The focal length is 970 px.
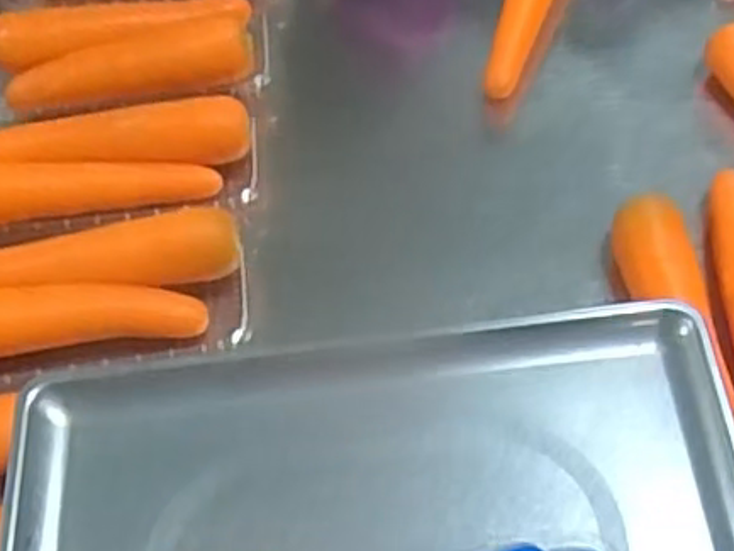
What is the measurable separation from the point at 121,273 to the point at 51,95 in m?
0.213

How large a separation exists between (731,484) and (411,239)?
33.6 cm

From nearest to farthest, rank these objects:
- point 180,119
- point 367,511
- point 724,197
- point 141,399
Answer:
point 367,511, point 141,399, point 724,197, point 180,119

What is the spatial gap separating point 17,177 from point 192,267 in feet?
0.502

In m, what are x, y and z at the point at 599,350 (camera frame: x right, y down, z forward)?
(0.118, 0.038, 0.486)

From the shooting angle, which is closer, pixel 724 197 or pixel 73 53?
pixel 724 197

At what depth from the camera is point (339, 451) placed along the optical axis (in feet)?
1.561

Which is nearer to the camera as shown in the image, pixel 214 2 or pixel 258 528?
pixel 258 528

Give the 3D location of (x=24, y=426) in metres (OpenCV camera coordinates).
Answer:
(-0.165, 0.074, 0.486)

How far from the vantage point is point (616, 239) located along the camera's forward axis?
0.633m

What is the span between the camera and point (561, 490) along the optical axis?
0.443m

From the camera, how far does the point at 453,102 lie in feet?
2.578

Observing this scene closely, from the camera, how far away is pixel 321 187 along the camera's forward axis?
2.492 feet

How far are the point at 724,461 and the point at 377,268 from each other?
0.319 m

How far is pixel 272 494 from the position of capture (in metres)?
0.467

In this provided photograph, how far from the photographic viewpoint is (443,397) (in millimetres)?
480

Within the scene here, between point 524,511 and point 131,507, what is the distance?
18.5 centimetres

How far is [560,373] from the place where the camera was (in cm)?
48.1

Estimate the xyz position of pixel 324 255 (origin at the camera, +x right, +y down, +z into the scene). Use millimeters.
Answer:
(-29, -14, 710)

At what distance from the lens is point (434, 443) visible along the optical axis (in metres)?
0.466

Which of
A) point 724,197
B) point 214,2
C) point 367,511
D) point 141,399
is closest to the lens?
point 367,511

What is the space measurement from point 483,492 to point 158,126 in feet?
1.309

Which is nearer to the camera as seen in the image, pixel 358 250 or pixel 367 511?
pixel 367 511
